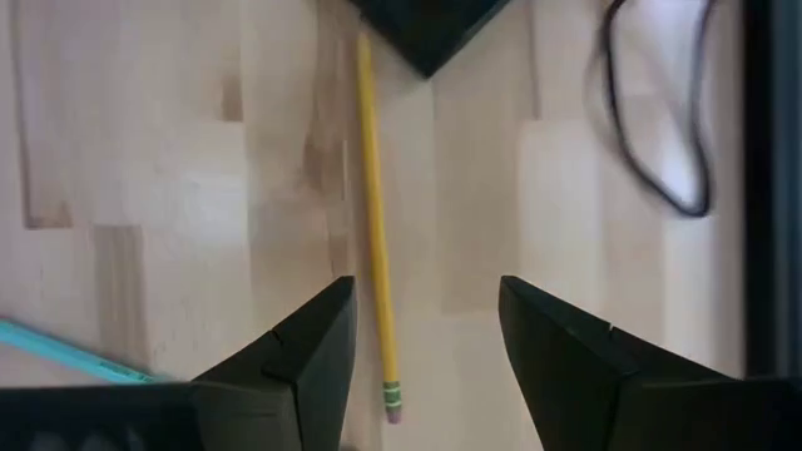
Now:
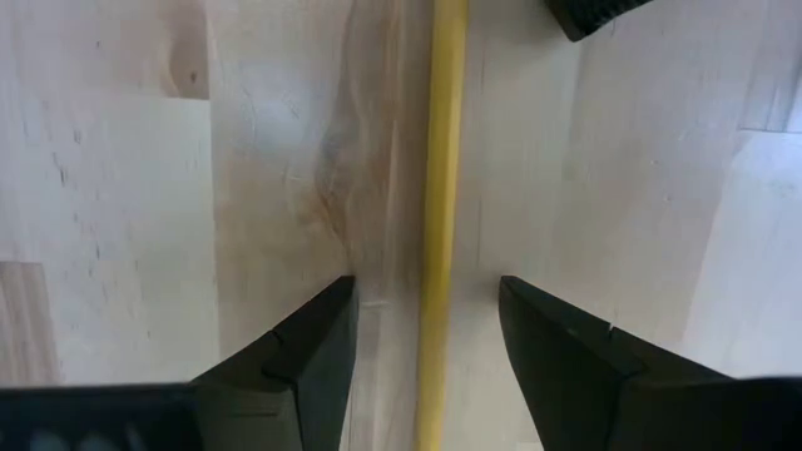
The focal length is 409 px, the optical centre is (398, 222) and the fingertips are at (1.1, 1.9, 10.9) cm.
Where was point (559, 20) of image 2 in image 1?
[416, 69]
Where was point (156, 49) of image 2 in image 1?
[212, 91]
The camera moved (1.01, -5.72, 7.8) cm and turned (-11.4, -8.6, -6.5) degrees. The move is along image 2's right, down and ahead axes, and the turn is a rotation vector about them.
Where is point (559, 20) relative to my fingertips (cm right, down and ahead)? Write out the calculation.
Match in image 1: (416, 69)
Lens distortion: small
With the camera's turn undone = (416, 69) rotated by (11.4, 8.6, 6.5) degrees = (508, -30)
Shift in x = 508 - 559 = -51 px
Pixels from centre = 508 - 398 = 110 px
Depth = (focal length * move right - pixels from centre * move ahead) / shift = (409 * 1.01 - 110 * 7.8) / (-51) = (413.09 - 858) / (-51) = -444.91 / (-51) = 8.7 cm
Right of the camera = (x - centre x) * depth / focal length = (559 - 398) * 8.7 / 409 = 3.4 cm
Down from the camera = (y - centre y) * depth / focal length = (20 - 222) * 8.7 / 409 = -4.3 cm
From the fingertips = (right, down, depth) - fingertips = (3.4, -4.3, 8.7) - (1.1, 1.9, 10.9) = (2.3, -6.2, -2.2) cm
Would the fingertips close on that exact spot? no
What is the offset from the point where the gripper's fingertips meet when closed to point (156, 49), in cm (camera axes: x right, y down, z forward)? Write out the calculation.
Match in image 1: (212, 91)
Lens distortion: small
With the camera's turn undone = (212, 91) rotated by (11.4, 8.6, 6.5) degrees = (290, -14)
Shift in x = 290 - 156 = 134 px
Pixels from centre = 290 - 398 = -108 px
Depth = (focal length * move right - pixels from centre * move ahead) / shift = (409 * 1.01 - (-108) * 7.8) / 134 = (413.09 - (-842.4)) / 134 = 1255.49 / 134 = 9.4 cm
Right of the camera = (x - centre x) * depth / focal length = (156 - 398) * 9.4 / 409 = -5.6 cm
Down from the camera = (y - centre y) * depth / focal length = (49 - 222) * 9.4 / 409 = -4.0 cm
From the fingertips = (right, down, depth) - fingertips = (-5.6, -4.0, 9.4) - (1.1, 1.9, 10.9) = (-6.7, -5.9, -1.5) cm
Would the fingertips close on that exact spot? no
